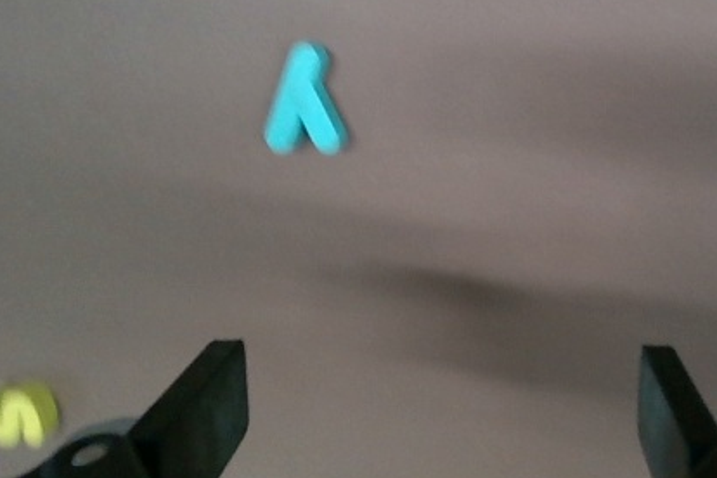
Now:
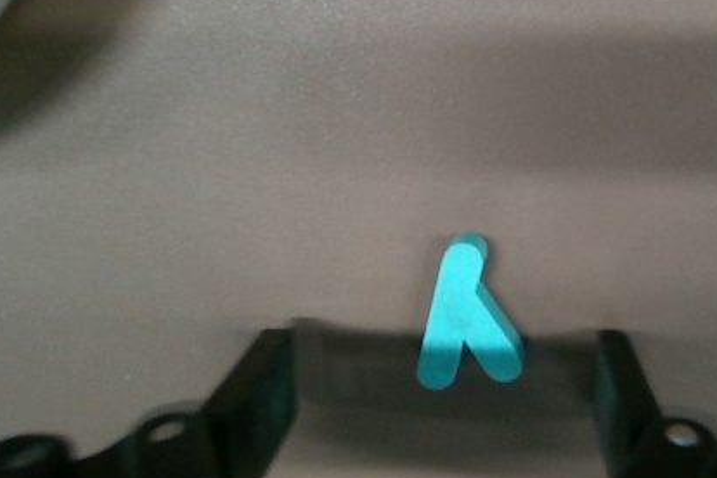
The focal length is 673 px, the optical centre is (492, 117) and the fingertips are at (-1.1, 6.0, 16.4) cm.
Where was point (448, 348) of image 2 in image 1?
[287, 119]
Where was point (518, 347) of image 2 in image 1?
[342, 134]
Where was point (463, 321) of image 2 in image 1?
[301, 104]
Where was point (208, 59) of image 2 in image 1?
out of view
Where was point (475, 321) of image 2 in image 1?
[310, 106]
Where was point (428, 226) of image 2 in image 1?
[288, 33]
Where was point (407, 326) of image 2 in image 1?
[264, 106]
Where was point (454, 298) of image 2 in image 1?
[295, 85]
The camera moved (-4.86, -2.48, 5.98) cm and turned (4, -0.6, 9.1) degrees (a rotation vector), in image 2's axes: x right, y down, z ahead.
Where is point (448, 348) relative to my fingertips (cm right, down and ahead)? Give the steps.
Same point in image 1: (287, 119)
Lens distortion: small
With the camera's turn undone = (287, 119) rotated by (-4, 0.6, -9.1) degrees = (300, 198)
Disparity in y = 198 - 348 = -150 px
Pixels from centre = 198 - 117 = 81 px
Depth = (focal length * move down - pixels from centre * move ahead) / disparity = (673 * (-2.48) - 81 * 5.98) / (-150) = (-1669.04 - 484.38) / (-150) = -2153.42 / (-150) = 14.4 cm
Right of the camera = (x - centre x) * depth / focal length = (448 - 492) * 14.4 / 673 = -0.9 cm
Down from the camera = (y - centre y) * depth / focal length = (348 - 117) * 14.4 / 673 = 4.9 cm
Offset = (right, down, depth) - fingertips = (-0.9, 4.9, 14.4) - (-1.1, 6.0, 16.4) = (0.2, -1.1, -2.0) cm
Between the fingers? maybe
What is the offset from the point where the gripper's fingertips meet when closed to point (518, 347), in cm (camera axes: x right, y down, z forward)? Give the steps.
Same point in image 1: (342, 134)
Lens distortion: small
With the camera's turn undone = (342, 134) rotated by (-4, 0.6, -9.1) degrees = (357, 204)
Disparity in x = 357 - 518 = -161 px
Pixels from centre = 357 - 492 = -135 px
Depth = (focal length * move right - pixels from centre * move ahead) / disparity = (673 * (-4.86) - (-135) * 5.98) / (-161) = (-3270.78 - (-807.3)) / (-161) = -2463.48 / (-161) = 15.3 cm
Right of the camera = (x - centre x) * depth / focal length = (518 - 492) * 15.3 / 673 = 0.6 cm
Down from the camera = (y - centre y) * depth / focal length = (347 - 117) * 15.3 / 673 = 5.2 cm
Offset = (right, down, depth) - fingertips = (0.6, 5.2, 15.3) - (-1.1, 6.0, 16.4) = (1.7, -0.8, -1.1) cm
Between the fingers? yes
